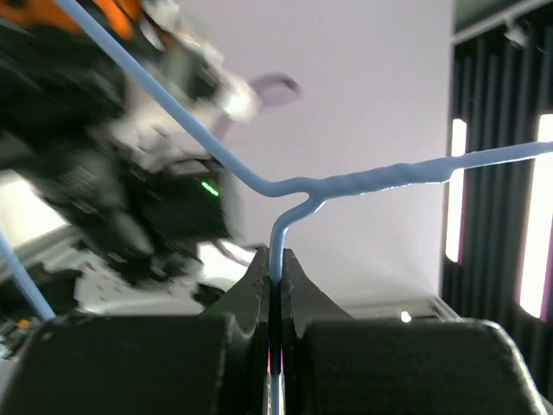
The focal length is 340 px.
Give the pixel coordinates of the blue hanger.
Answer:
[363,183]

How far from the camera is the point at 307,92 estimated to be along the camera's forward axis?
2.656 feet

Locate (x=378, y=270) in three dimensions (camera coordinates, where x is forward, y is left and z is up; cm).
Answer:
(93.8, -27.7, -19.6)

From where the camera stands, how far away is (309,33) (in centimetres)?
77.7

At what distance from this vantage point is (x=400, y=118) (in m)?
0.828

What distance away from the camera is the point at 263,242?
91.3 cm

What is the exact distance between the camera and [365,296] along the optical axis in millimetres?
961

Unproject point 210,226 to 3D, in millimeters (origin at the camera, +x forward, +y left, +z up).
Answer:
(246, 49, -19)

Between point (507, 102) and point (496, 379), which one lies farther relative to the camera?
point (507, 102)

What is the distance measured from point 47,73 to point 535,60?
8.320ft

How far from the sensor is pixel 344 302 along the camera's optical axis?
0.964 meters

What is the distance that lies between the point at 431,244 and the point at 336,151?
373mm

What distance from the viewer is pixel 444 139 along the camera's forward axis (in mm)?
844

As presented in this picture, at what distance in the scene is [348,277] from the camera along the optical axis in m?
0.943

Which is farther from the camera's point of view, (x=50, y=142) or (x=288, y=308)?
(x=50, y=142)

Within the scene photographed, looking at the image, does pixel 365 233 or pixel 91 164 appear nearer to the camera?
pixel 91 164

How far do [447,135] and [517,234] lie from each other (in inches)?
66.27

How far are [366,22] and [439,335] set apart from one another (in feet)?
2.841
